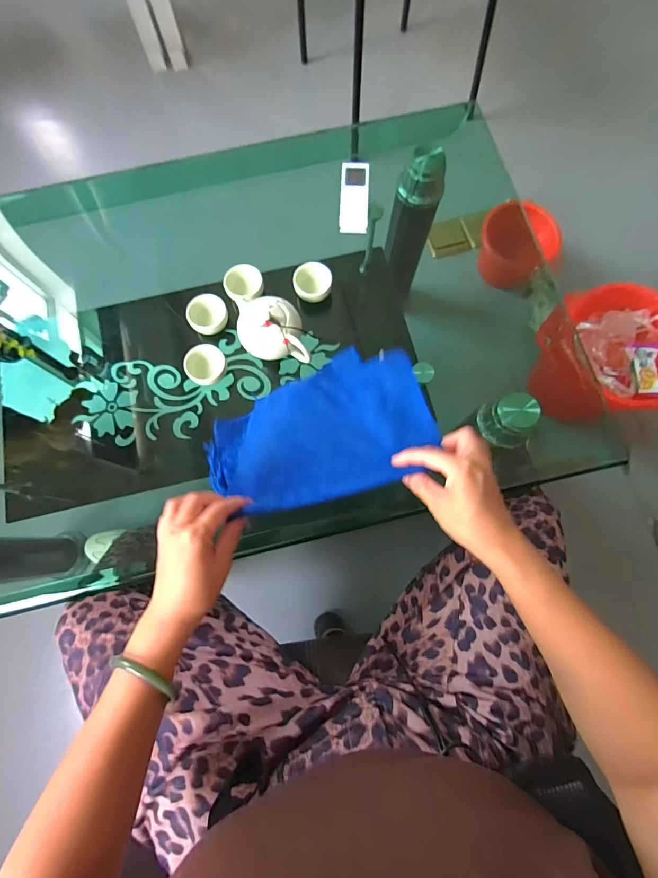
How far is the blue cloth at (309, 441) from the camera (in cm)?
46.9
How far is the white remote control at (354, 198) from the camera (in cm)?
63.4
